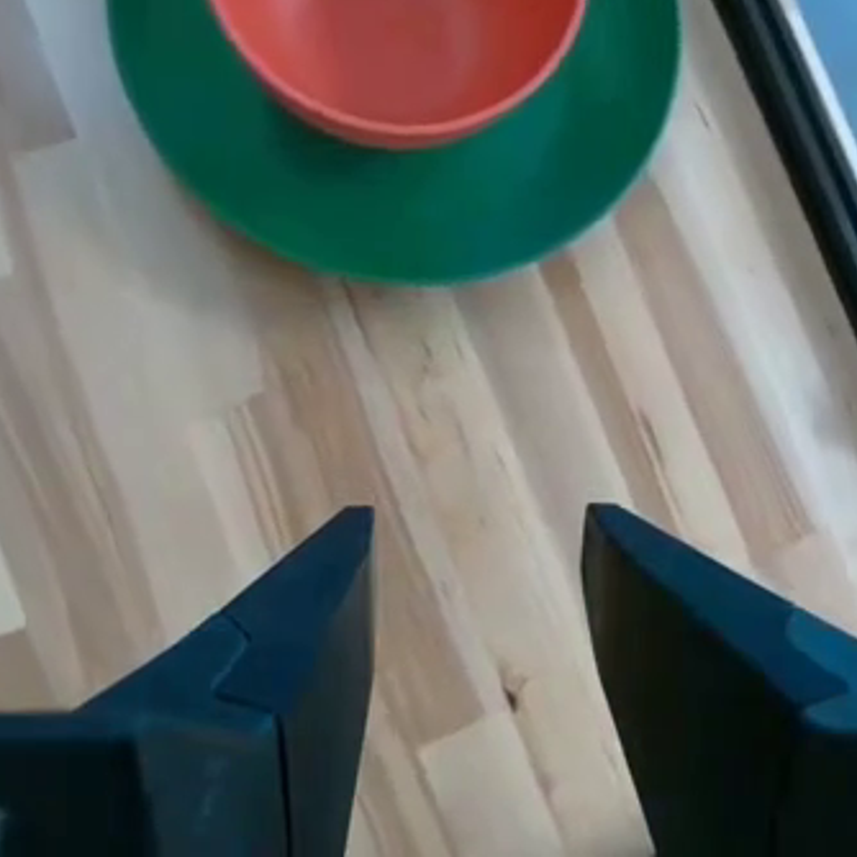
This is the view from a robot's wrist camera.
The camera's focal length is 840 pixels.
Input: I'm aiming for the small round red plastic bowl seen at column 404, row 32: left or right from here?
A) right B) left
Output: B
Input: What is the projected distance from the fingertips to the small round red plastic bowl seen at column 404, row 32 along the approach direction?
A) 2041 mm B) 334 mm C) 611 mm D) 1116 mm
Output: B
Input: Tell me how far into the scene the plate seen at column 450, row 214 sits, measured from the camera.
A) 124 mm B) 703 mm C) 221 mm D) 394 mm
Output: D
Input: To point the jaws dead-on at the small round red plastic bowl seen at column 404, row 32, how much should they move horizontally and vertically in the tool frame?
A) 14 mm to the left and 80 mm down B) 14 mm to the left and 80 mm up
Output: B
